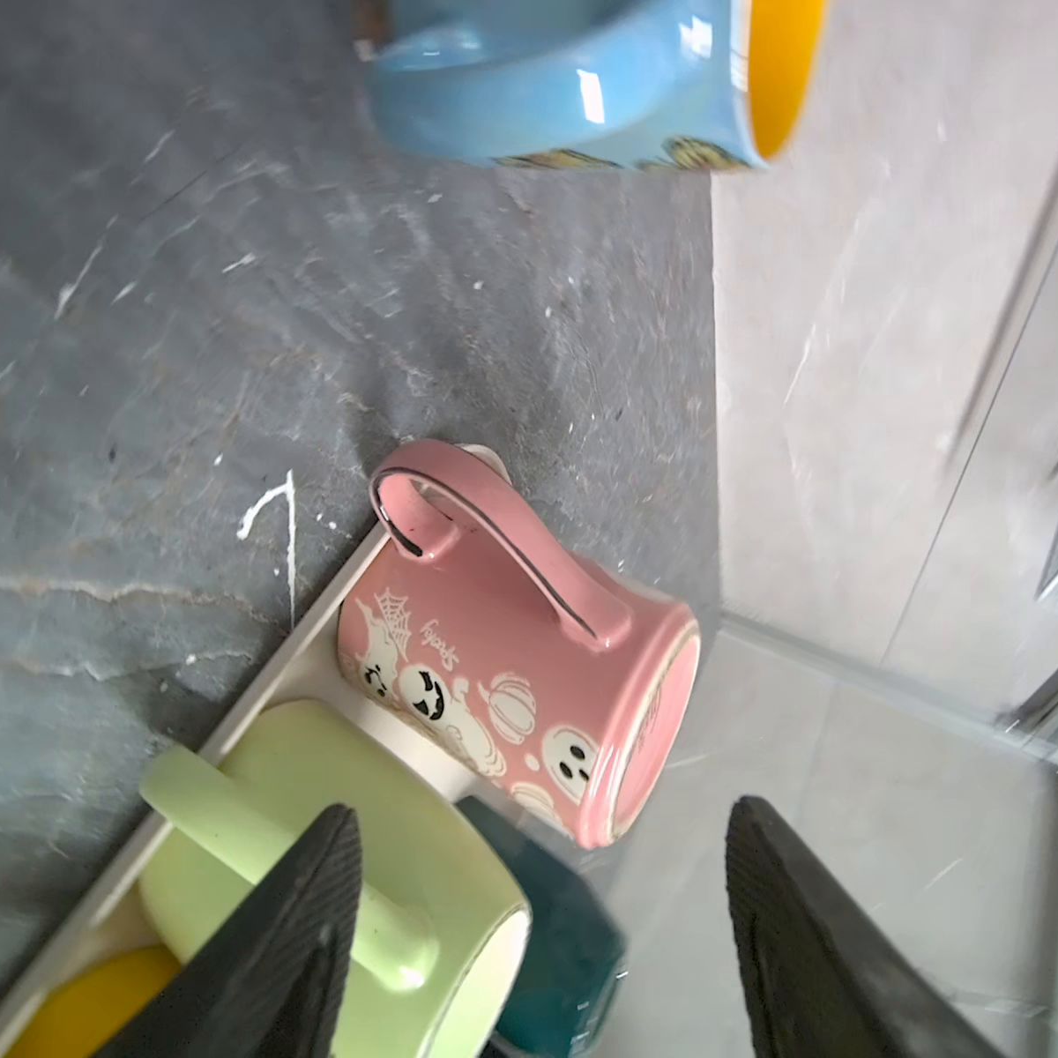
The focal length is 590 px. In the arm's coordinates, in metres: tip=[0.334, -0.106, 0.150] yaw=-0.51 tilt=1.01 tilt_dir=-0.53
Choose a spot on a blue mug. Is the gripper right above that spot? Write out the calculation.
Blue mug: at (572, 82)
Going straight down, the gripper lands at: (100, 570)
Offset right in the picture ≈ 0.080 m
Offset up in the picture ≈ 0.103 m
Picture right, in the arm's axes = (cos(yaw), sin(yaw)) = (cos(-0.51), sin(-0.51)) = (0.873, -0.488)
Picture up, in the arm's axes = (-sin(yaw), cos(yaw)) = (0.488, 0.873)
Move = offset right × picture right + offset up × picture up = 0.080 × (0.873, -0.488) + 0.103 × (0.488, 0.873) = (0.120, 0.051) m
Goal = tip + move = (0.334, -0.106) + (0.120, 0.051) = (0.454, -0.055) m
Distance to move = √(0.120² + 0.051²) = 0.130 m
Lined up (within 0.02 m)? 0.130 ≥ 0.02, so no
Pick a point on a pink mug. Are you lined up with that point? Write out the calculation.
Pink mug: at (506, 659)
Going straight down, the gripper lands at: (100, 570)
Offset right in the picture ≈ 0.069 m
Offset up in the picture ≈ -0.043 m
Picture right, in the arm's axes = (cos(yaw), sin(yaw)) = (cos(-0.51), sin(-0.51)) = (0.873, -0.488)
Picture up, in the arm's axes = (-sin(yaw), cos(yaw)) = (0.488, 0.873)
Move = offset right × picture right + offset up × picture up = 0.069 × (0.873, -0.488) + (-0.043) × (0.488, 0.873) = (0.039, -0.071) m
Goal = tip + move = (0.334, -0.106) + (0.039, -0.071) = (0.373, -0.177) m
Distance to move = √(0.039² + (-0.071)²) = 0.081 m
Lined up (within 0.02 m)? 0.081 ≥ 0.02, so no
